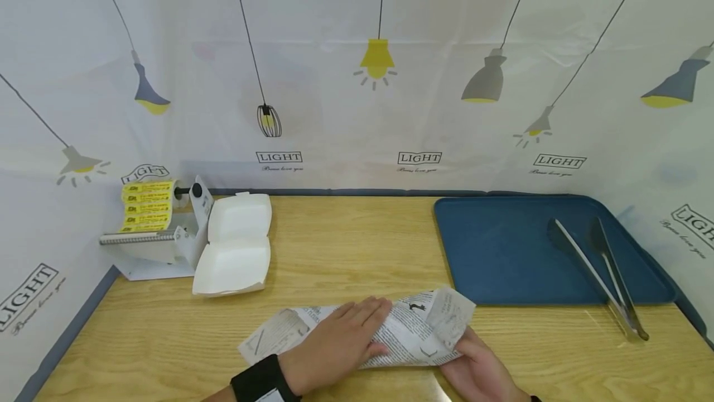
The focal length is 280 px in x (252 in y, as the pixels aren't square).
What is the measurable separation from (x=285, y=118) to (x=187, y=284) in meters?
0.38

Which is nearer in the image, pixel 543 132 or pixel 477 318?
pixel 477 318

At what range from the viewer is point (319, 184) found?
65.0 centimetres

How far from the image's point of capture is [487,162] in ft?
1.96

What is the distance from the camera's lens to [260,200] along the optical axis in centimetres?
60.6

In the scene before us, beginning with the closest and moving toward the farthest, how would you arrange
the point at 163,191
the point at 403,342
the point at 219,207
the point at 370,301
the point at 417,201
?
the point at 403,342
the point at 370,301
the point at 163,191
the point at 219,207
the point at 417,201

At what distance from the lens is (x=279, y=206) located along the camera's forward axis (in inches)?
25.59

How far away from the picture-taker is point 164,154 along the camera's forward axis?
21.44 inches

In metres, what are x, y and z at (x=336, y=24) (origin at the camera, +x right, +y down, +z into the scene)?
(-0.028, -0.277, 0.395)

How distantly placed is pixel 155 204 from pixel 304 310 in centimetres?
34.1

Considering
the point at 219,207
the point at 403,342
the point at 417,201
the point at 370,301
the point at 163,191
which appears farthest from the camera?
the point at 417,201

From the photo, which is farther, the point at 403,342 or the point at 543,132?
the point at 543,132

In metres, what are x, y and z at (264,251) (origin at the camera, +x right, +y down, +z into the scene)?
(-0.171, 0.103, 0.521)

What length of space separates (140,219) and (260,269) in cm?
23.8

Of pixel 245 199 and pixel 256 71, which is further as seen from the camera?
pixel 245 199

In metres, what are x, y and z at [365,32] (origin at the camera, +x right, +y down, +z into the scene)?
(0.013, -0.269, 0.400)

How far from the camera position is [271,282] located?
0.51 m

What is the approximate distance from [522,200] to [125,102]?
80.8cm

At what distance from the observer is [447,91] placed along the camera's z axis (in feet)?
1.57

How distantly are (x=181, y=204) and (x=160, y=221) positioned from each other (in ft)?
0.21

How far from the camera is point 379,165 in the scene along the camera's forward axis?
605mm

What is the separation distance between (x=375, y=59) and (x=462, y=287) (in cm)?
44.9

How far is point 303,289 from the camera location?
19.81 inches
